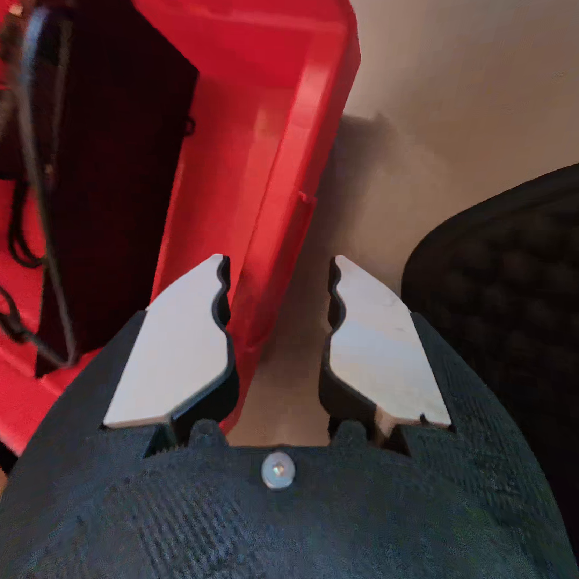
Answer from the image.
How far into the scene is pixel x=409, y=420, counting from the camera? 6.4 centimetres or so.
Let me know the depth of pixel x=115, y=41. Somewhere near 11.9 centimetres.
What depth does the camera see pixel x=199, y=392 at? I'd estimate 6.7 centimetres.
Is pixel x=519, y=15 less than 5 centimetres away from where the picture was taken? Nope
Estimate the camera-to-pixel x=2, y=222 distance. That's 24.9 centimetres.
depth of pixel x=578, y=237 It's about 11.3 centimetres away.
